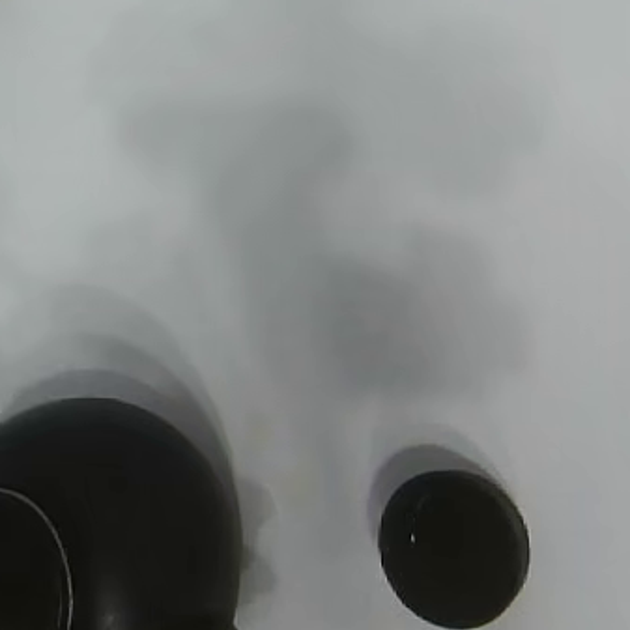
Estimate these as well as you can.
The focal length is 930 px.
1. If you measured straight from the teacup located at [453, 546] to the kettle located at [103, 535] with a ruler, what would you get?
12.1 cm
2. Quick check: the teacup wider than 10 cm?
No
3. At what distance from the camera does the kettle appear?
31.8 cm
4. What's the range from the camera to the teacup?
33.2 cm
